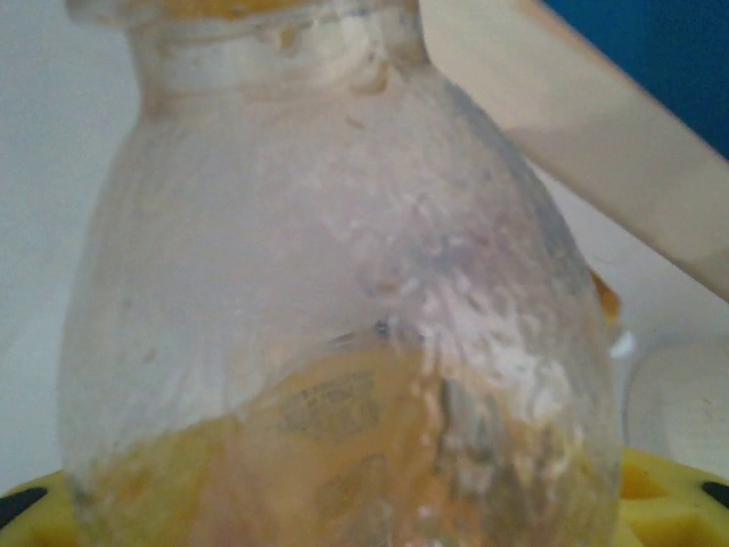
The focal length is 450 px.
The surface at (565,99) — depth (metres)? Around 0.437 metres.
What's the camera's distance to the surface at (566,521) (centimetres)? I'd say 6.1 centimetres.
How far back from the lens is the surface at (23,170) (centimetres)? The surface at (23,170) sits about 27.5 centimetres away.
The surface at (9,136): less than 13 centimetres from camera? no
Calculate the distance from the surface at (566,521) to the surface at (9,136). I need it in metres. About 0.352 metres.
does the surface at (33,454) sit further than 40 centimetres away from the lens no
